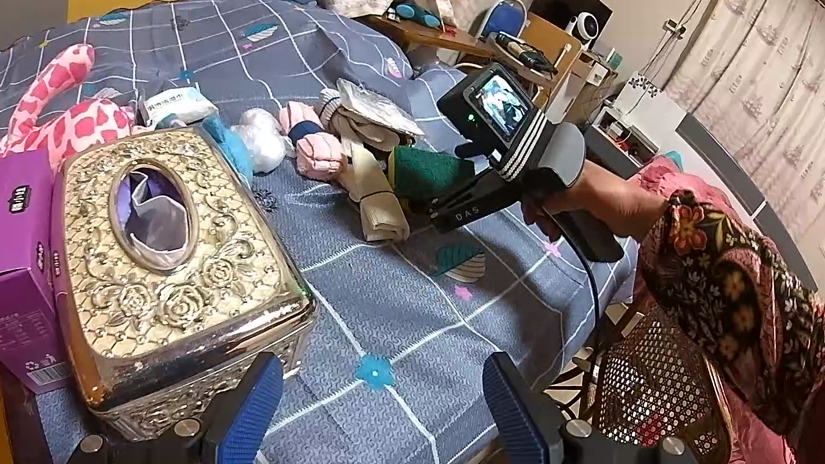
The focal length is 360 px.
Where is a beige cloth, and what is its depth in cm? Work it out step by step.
Location: (367, 186)
Opposite edges: (352, 200), (388, 183)
Span in pixels = √((388 − 352)² + (200 − 183)²) = 40 px
Physical span ≈ 3.9 cm
Depth = focal length × physical span / span in pixels = 360 × 3.9 / 40 = 35.1 cm
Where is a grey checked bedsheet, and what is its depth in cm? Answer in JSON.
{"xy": [354, 446], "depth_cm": 20.7}
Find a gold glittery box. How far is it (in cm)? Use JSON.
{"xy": [164, 324], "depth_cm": 12.1}
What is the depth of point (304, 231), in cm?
31.2
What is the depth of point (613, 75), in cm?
208.9
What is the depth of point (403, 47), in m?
0.960
